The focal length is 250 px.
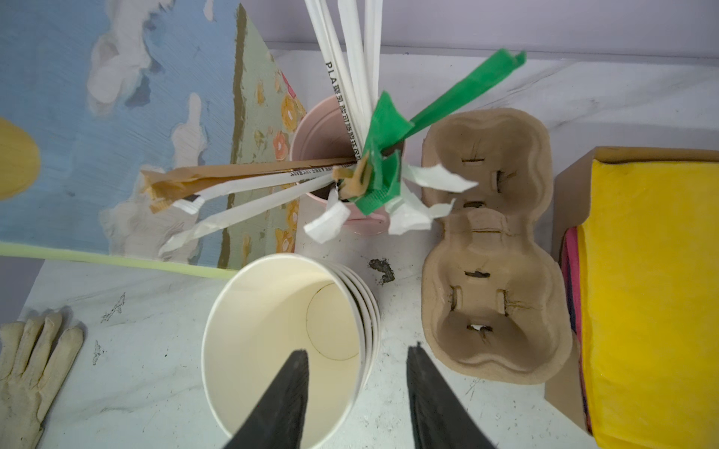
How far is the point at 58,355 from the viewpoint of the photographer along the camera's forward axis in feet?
1.107

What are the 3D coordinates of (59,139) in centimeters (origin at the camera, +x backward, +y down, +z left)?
(-10.3, -3.0, 12.1)

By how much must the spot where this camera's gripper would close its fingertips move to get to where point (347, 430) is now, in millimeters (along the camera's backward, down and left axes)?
(-159, 149, 7)

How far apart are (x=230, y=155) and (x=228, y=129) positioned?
18 mm

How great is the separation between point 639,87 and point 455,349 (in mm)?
329

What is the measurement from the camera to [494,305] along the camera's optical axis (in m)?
0.237

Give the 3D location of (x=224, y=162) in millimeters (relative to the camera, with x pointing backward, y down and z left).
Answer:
(-192, -39, 99)

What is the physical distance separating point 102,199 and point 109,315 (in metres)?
0.345

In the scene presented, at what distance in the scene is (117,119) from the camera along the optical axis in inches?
4.80

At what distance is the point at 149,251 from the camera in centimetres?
14.1

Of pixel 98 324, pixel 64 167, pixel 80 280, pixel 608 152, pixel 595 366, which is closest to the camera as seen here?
pixel 64 167

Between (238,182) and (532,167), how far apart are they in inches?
9.14

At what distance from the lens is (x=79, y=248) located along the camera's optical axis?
111 mm

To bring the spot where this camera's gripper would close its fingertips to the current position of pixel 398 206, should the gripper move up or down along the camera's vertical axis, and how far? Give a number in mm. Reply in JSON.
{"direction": "up", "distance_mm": 54}

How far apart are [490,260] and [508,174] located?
3.37 inches

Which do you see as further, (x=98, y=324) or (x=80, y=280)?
(x=80, y=280)

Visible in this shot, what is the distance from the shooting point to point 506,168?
9.87 inches

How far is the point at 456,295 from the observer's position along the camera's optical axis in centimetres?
24.3

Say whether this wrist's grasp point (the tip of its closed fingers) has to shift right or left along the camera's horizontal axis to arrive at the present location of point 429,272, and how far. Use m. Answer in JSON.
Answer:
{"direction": "right", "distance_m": 0.065}

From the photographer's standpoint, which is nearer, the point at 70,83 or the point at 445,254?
the point at 70,83

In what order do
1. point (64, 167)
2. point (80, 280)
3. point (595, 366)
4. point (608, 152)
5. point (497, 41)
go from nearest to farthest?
point (64, 167) < point (595, 366) < point (608, 152) < point (497, 41) < point (80, 280)

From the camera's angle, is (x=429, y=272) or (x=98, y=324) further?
(x=98, y=324)

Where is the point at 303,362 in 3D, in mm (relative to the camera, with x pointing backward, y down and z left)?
(-88, 47, 18)

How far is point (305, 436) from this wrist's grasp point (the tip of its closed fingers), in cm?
7.1

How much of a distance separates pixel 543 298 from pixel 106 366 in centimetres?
50.4

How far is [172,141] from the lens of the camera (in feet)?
0.490

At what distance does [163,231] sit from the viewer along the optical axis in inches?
5.80
